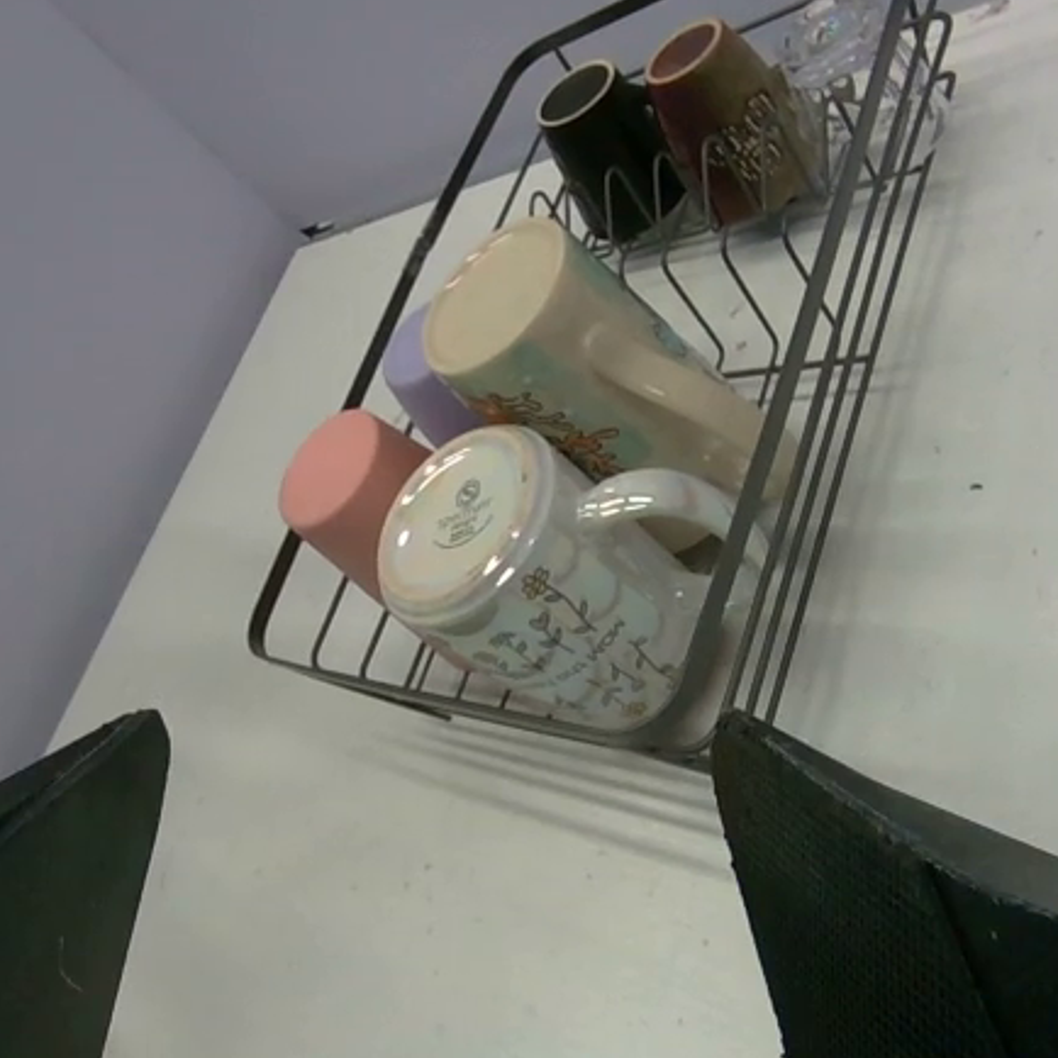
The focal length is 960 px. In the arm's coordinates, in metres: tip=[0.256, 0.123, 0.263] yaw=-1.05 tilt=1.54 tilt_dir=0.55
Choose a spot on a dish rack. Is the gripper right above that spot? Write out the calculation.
Dish rack: at (827, 254)
Going straight down, the gripper lands at: (968, 1000)
Offset right in the picture ≈ 0.055 m (measured in the arm's xy plane; from this camera angle, the point appears left of the landing spot)
Offset up in the picture ≈ 0.229 m
Picture right, in the arm's axes = (cos(yaw), sin(yaw)) = (cos(-1.05), sin(-1.05)) = (0.498, -0.867)
Picture up, in the arm's axes = (-sin(yaw), cos(yaw)) = (0.867, 0.498)
Move = offset right * picture right + offset up * picture up = 0.055 * (0.498, -0.867) + 0.229 * (0.867, 0.498) = (0.226, 0.066) m
Goal = tip + move = (0.256, 0.123) + (0.226, 0.066) = (0.482, 0.189) m
Length of the move = sqrt(0.226^2 + 0.066^2) = 0.235 m
Lined up (within 0.02 m)? 0.235 >= 0.02, so no
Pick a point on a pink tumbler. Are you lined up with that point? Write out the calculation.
Pink tumbler: at (344, 479)
Going straight down, the gripper lands at: (968, 1000)
Offset right in the picture ≈ -0.139 m
Offset up in the picture ≈ 0.200 m
Picture right, in the arm's axes = (cos(yaw), sin(yaw)) = (cos(-1.05), sin(-1.05)) = (0.498, -0.867)
Picture up, in the arm's axes = (-sin(yaw), cos(yaw)) = (0.867, 0.498)
Move = offset right * picture right + offset up * picture up = -0.139 * (0.498, -0.867) + 0.200 * (0.867, 0.498) = (0.104, 0.220) m
Goal = tip + move = (0.256, 0.123) + (0.104, 0.220) = (0.360, 0.343) m
Length of the move = sqrt(0.104^2 + 0.220^2) = 0.243 m
Lined up (within 0.02 m)? 0.243 >= 0.02, so no
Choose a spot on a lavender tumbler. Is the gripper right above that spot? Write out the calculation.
Lavender tumbler: at (437, 413)
Going straight down, the gripper lands at: (968, 1000)
Offset right in the picture ≈ -0.123 m
Offset up in the picture ≈ 0.261 m
Picture right, in the arm's axes = (cos(yaw), sin(yaw)) = (cos(-1.05), sin(-1.05)) = (0.498, -0.867)
Picture up, in the arm's axes = (-sin(yaw), cos(yaw)) = (0.867, 0.498)
Move = offset right * picture right + offset up * picture up = -0.123 * (0.498, -0.867) + 0.261 * (0.867, 0.498) = (0.165, 0.237) m
Goal = tip + move = (0.256, 0.123) + (0.165, 0.237) = (0.421, 0.360) m
Length of the move = sqrt(0.165^2 + 0.237^2) = 0.289 m
Lined up (within 0.02 m)? 0.289 >= 0.02, so no
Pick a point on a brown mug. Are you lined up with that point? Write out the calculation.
Brown mug: at (725, 103)
Going straight down, the gripper lands at: (968, 1000)
Offset right in the picture ≈ 0.037 m (measured in the arm's xy plane; from this camera angle, the point appears left of the landing spot)
Offset up in the picture ≈ 0.384 m
Picture right, in the arm's axes = (cos(yaw), sin(yaw)) = (cos(-1.05), sin(-1.05)) = (0.498, -0.867)
Picture up, in the arm's axes = (-sin(yaw), cos(yaw)) = (0.867, 0.498)
Move = offset right * picture right + offset up * picture up = 0.037 * (0.498, -0.867) + 0.384 * (0.867, 0.498) = (0.351, 0.159) m
Goal = tip + move = (0.256, 0.123) + (0.351, 0.159) = (0.607, 0.282) m
Length of the move = sqrt(0.351^2 + 0.159^2) = 0.385 m
Lined up (within 0.02 m)? 0.385 >= 0.02, so no
